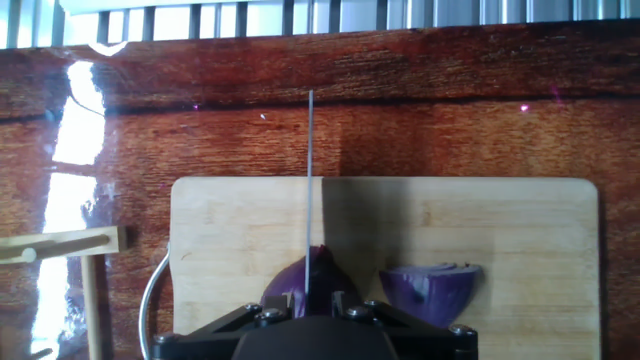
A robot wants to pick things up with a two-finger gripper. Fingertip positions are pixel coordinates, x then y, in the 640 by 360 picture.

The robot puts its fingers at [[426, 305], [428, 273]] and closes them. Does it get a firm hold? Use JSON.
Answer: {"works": false, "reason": "too_narrow"}

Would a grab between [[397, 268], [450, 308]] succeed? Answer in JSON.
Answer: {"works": false, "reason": "too_narrow"}

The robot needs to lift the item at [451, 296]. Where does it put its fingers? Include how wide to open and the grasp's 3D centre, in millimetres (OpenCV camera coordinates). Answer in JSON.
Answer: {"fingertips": [[430, 251], [430, 328]], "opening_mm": 57, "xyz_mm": [82, 86, 343]}

